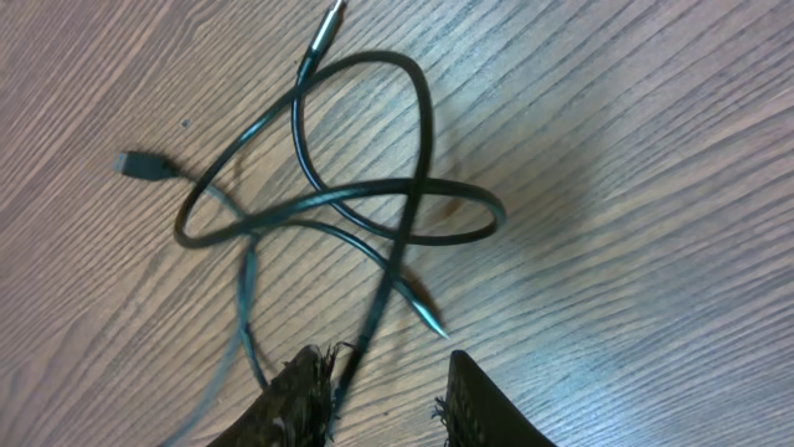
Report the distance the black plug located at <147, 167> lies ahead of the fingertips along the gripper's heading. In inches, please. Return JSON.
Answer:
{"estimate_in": 6.6}
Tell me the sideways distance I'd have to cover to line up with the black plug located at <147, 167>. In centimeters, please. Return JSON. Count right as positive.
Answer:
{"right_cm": -15.4}
